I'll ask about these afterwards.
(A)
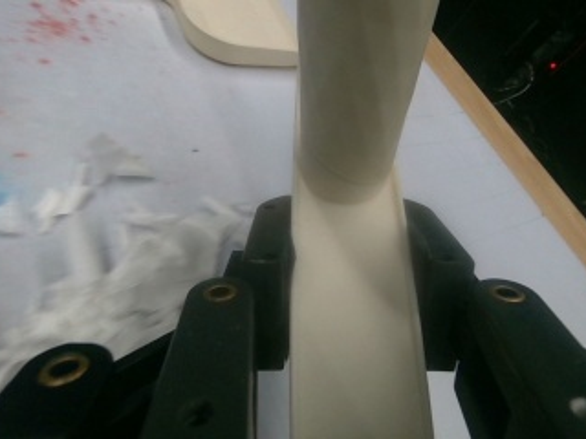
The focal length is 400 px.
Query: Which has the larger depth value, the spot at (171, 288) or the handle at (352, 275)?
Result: The spot at (171, 288)
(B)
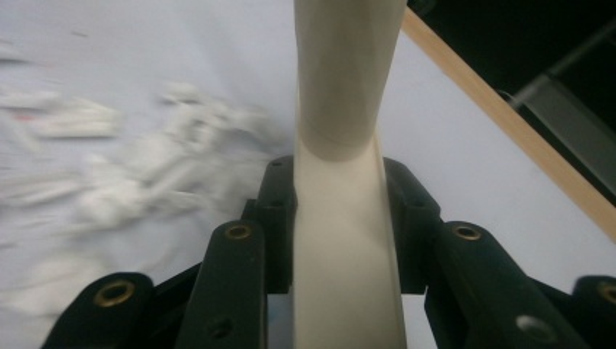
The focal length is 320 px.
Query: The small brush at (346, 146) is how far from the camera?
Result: 9.8 cm
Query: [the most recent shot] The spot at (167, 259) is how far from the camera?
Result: 13.2 cm
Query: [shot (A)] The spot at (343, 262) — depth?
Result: 8.8 cm
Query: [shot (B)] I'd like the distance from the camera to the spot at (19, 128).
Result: 13.8 cm
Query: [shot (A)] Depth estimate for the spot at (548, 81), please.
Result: 156.0 cm
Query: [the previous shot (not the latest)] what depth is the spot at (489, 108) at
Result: 44.1 cm
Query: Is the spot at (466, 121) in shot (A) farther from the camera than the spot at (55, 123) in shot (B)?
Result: Yes
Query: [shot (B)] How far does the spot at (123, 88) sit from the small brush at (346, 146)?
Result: 13.6 cm
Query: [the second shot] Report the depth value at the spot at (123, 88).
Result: 16.8 cm
